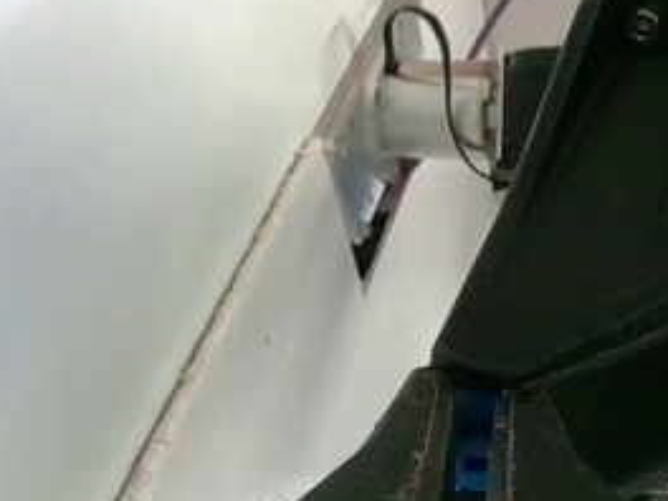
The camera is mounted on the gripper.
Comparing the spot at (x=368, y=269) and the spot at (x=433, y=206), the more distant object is the spot at (x=433, y=206).
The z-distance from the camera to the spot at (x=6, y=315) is 13.8 inches.
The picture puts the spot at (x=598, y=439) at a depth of 6.3 inches.
